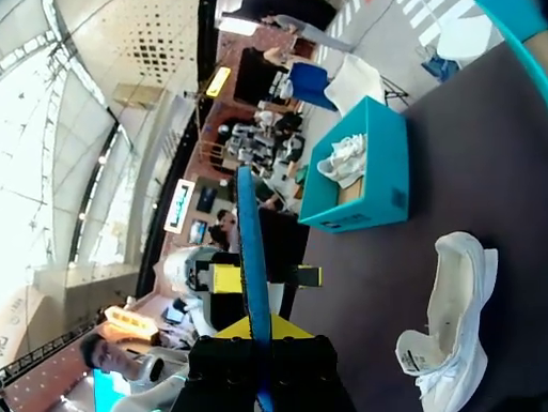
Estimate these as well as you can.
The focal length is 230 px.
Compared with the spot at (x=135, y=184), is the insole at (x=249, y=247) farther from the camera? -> No.
